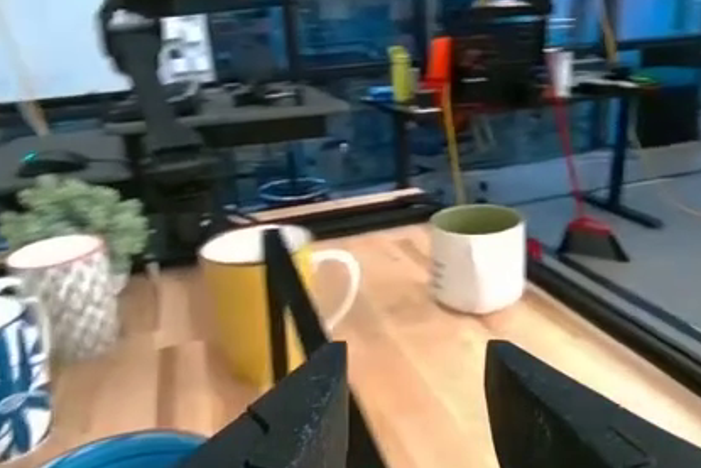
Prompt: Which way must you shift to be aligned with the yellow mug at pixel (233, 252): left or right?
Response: I'm going with left.

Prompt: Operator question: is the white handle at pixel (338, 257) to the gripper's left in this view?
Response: Yes.

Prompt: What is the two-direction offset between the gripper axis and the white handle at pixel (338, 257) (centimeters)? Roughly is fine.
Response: It's 4 cm to the left and 10 cm down.

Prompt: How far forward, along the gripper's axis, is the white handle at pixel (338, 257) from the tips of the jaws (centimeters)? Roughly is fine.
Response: Approx. 35 cm.

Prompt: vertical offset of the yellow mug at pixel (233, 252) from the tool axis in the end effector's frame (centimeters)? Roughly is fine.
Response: For the arm to point straight at the yellow mug at pixel (233, 252), its up/down shift in the gripper's frame is 9 cm down.

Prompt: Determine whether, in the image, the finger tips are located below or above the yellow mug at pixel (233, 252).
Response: In the image, the finger tips are below the yellow mug at pixel (233, 252).

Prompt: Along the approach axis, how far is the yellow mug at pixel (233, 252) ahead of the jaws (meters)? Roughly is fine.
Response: Roughly 0.34 m ahead of the tips.

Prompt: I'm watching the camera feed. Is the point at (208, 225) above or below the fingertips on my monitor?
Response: In the picture, the point at (208, 225) is above the fingertips.

